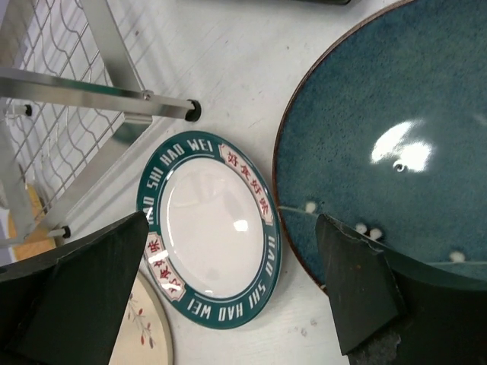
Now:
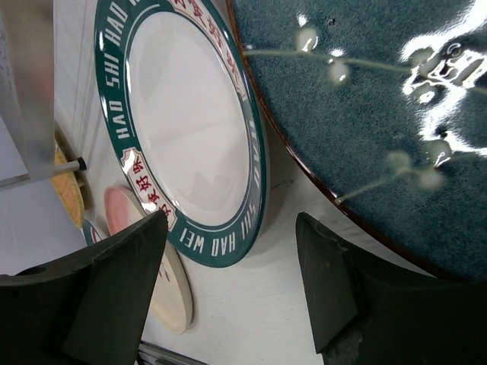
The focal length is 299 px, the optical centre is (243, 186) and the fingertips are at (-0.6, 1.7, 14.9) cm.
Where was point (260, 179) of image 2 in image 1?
[274, 271]
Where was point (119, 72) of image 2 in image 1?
[160, 180]
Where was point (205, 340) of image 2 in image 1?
out of view
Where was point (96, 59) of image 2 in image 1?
[145, 168]
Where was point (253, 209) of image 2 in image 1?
[263, 288]
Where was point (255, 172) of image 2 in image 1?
[267, 265]
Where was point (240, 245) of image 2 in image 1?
[248, 313]
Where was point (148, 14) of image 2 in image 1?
[201, 156]
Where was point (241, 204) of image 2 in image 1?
[250, 283]
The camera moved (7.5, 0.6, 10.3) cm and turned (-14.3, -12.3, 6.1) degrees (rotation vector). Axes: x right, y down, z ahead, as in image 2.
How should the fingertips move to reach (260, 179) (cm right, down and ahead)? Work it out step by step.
Match in image 1: (274, 271)
Lens distortion: small
Corrected for the turn = (274, 271) rotated by (14.3, 12.3, -6.1) degrees = (344, 189)
Parallax in x = 344 - 260 = 84 px
Pixels from centre = 344 - 243 = 101 px
Depth = (focal length × move right - pixels from centre × move ahead) / parallax = (299 × 7.5 - 101 × 10.3) / 84 = (2242.5 - 1040.3) / 84 = 1202.2 / 84 = 14.3 cm
Right of the camera = (x - centre x) × depth / focal length = (260 - 243) × 14.3 / 299 = 0.8 cm
Down from the camera = (y - centre y) × depth / focal length = (179 - 186) × 14.3 / 299 = -0.3 cm
Offset = (right, down, depth) - fingertips = (0.8, -0.3, 14.3) - (-0.6, 1.7, 14.9) = (1.4, -2.0, -0.6) cm
Between the fingers? maybe
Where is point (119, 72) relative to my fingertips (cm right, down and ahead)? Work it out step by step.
Match in image 1: (160, 180)
Lens distortion: small
Corrected for the turn = (160, 180) rotated by (14.3, 12.3, -6.1) degrees = (221, 110)
Parallax in x = 221 - 119 = 102 px
Pixels from centre = 221 - 243 = -22 px
Depth = (focal length × move right - pixels from centre × move ahead) / parallax = (299 × 7.5 - (-22) × 10.3) / 102 = (2242.5 - (-226.6)) / 102 = 2469.1 / 102 = 24.2 cm
Right of the camera ≈ -10.1 cm
Down from the camera ≈ -9.4 cm
Offset = (right, down, depth) - fingertips = (-10.1, -9.4, 24.2) - (-0.6, 1.7, 14.9) = (-9.5, -11.1, 9.3) cm
Between the fingers? no
